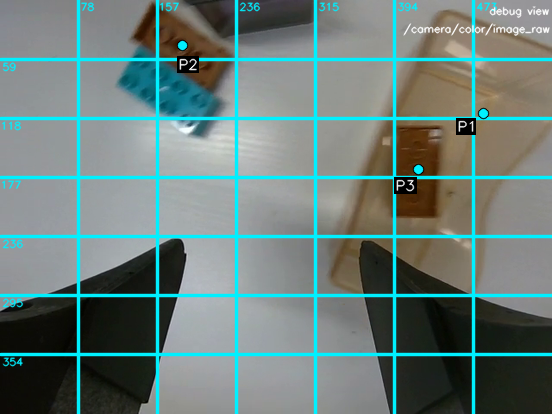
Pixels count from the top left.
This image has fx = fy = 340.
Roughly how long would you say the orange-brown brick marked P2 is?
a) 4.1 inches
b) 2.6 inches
b
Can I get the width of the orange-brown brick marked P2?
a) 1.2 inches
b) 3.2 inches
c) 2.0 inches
a
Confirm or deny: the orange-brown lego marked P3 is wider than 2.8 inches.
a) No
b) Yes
a
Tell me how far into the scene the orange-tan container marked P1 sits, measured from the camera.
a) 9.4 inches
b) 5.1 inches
a
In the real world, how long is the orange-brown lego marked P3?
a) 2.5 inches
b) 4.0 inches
a
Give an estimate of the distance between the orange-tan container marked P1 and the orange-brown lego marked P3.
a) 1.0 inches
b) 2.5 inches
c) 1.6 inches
b
